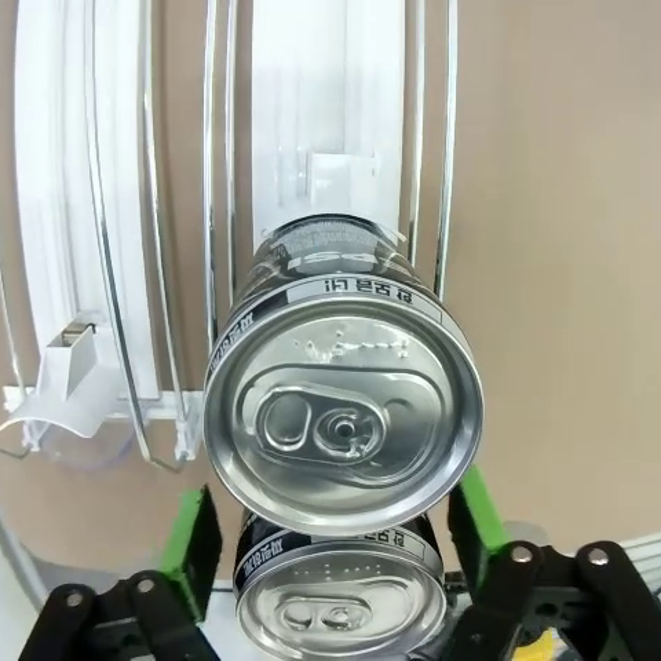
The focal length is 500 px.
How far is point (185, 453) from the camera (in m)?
0.258
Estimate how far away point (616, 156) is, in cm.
20.8
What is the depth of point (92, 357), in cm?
21.7
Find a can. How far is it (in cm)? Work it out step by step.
Location: (342, 406)
Opposite edges: (218, 473), (439, 302)
Apparent span = sqrt((439 - 218)^2 + (473 - 302)^2) = 279 px
Physical span: about 5.4 cm
Depth = focal length * physical span / apparent span = 500 * 5.4 / 279 = 9.7 cm
